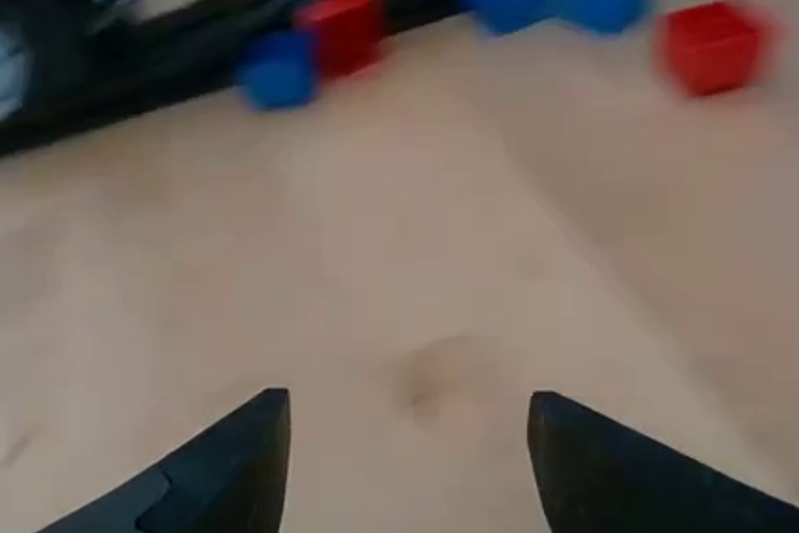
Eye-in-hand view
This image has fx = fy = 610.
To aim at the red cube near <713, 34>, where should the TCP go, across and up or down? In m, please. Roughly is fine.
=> Move 0.13m to the right and 0.08m up.
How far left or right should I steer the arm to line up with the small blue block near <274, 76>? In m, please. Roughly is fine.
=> Roughly 0.05m to the left for the small blue block near <274, 76>.
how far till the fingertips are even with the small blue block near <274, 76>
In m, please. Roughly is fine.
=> Still 0.21m.
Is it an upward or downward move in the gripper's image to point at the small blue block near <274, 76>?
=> Nudge it up.
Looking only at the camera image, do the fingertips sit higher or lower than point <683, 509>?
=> The fingertips are higher in the camera image.
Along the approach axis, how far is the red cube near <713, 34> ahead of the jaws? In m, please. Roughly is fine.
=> 0.16m forward.
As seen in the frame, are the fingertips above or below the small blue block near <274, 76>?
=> The fingertips appear below the small blue block near <274, 76> in the frame.
